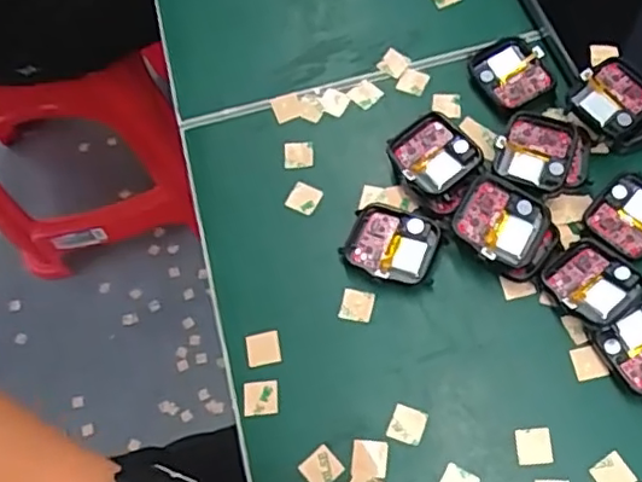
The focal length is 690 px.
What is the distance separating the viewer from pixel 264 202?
1.210ft

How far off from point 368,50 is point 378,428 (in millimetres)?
212

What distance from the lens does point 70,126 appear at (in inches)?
48.97

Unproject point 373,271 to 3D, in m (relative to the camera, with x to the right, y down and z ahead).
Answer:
(0.026, 0.015, 0.330)

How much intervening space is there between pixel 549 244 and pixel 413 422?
107mm

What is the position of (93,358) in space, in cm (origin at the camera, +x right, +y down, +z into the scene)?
(-34.7, 18.3, 112.4)

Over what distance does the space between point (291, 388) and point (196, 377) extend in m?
0.793

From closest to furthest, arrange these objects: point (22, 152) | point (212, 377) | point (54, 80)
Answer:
1. point (54, 80)
2. point (212, 377)
3. point (22, 152)

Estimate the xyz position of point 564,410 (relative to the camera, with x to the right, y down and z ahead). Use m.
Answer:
(0.112, 0.078, 0.302)

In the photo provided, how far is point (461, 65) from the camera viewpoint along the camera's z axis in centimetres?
38.7

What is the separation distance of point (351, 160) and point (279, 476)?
0.534ft

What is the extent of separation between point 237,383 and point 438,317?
101 mm

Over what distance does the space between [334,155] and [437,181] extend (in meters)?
0.061

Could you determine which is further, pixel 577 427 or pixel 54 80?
pixel 54 80

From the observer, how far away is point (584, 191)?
0.339 metres

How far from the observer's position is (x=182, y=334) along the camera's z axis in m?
1.105

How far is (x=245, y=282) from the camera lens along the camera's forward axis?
1.143 feet

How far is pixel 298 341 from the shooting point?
336mm

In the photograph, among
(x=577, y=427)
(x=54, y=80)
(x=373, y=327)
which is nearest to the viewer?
(x=577, y=427)

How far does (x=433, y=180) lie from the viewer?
34.2cm

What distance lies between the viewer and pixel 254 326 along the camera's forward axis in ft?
1.118

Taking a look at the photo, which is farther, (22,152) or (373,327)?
(22,152)

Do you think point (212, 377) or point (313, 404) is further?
point (212, 377)
